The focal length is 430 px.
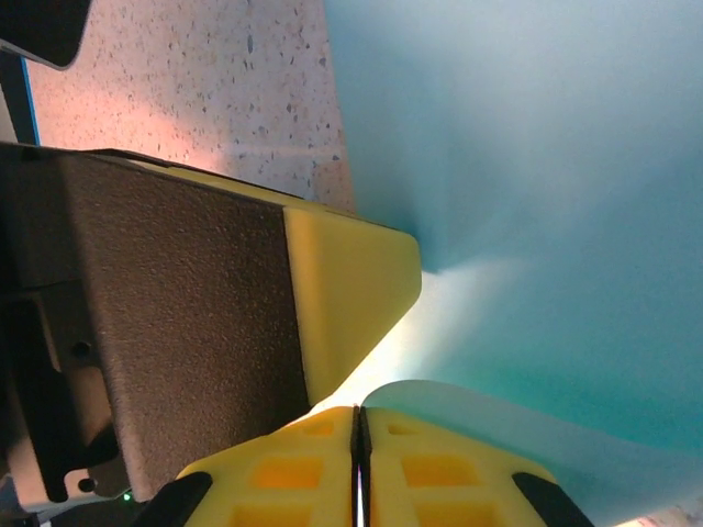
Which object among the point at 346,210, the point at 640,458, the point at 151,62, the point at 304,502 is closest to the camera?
the point at 304,502

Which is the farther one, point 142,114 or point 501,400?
point 142,114

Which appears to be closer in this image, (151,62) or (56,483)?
(56,483)

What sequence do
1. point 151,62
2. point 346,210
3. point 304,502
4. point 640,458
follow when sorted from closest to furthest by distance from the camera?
point 304,502
point 640,458
point 346,210
point 151,62

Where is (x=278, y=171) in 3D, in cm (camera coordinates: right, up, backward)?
(-2.5, 3.2, -14.4)

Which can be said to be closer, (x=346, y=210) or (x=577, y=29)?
(x=577, y=29)

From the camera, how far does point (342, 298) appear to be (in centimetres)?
7.7

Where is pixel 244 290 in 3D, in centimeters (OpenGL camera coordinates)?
(-1.8, -0.4, -7.0)

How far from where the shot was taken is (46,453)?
79 mm

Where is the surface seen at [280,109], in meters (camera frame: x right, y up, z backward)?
(-0.023, 0.051, -0.137)

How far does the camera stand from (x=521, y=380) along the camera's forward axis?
9.4cm

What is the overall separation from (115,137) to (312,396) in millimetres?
248

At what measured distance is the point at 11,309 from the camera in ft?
0.23

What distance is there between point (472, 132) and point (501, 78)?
12mm

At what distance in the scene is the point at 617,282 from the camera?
3.02 inches

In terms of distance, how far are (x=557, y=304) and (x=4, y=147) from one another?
4.28 inches

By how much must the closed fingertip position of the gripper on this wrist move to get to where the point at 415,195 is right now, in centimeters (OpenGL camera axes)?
(1.4, 5.2, -1.2)

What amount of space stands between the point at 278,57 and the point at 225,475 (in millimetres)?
119

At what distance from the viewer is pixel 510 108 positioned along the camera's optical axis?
0.09m

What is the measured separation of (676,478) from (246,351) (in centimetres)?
7.9

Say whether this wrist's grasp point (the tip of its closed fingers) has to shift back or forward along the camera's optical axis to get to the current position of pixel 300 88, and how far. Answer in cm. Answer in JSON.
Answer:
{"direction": "forward", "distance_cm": 3.6}

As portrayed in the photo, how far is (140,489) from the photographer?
0.07 m

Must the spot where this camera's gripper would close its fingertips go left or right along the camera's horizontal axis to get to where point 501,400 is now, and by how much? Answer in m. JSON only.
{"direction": "right", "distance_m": 0.031}

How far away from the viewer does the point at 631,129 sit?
71 millimetres

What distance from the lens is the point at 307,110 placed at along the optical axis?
128 mm

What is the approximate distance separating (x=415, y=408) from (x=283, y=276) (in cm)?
4.9

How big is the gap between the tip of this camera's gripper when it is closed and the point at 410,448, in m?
0.03
